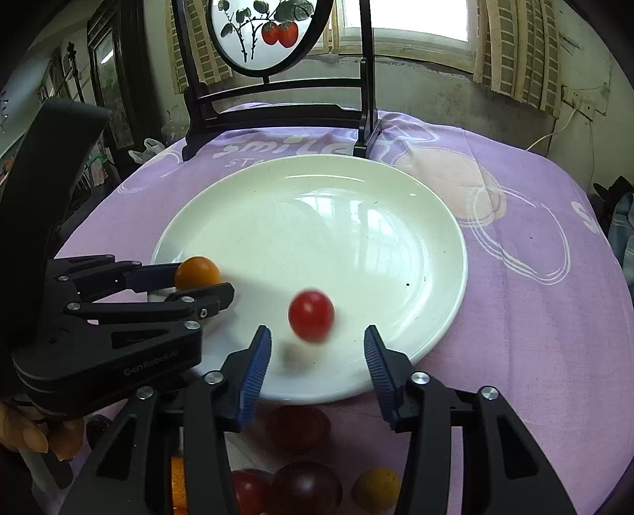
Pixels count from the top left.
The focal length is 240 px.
Q: Depth of the point at <365, 101> from the viewer in millimetres?
A: 281mm
Q: Could you estimate how far the point at <263, 195> is from the camera in millimetres?
A: 256mm
Q: Work out how far the point at <295, 164> is from the camera's viewpoint. Give it in millimetres.
A: 261mm
Q: I wonder if the point at <237, 413> is further away from the camera than the point at <315, 180>. Answer yes or no.
A: no
Q: Which has the larger distance to the camera, the point at <149, 361> or the point at <176, 201>?
A: the point at <176, 201>
Q: If you measured straight from the point at <237, 413> to the point at <365, 101> with a ruler, what would you get in millimetres?
A: 368mm
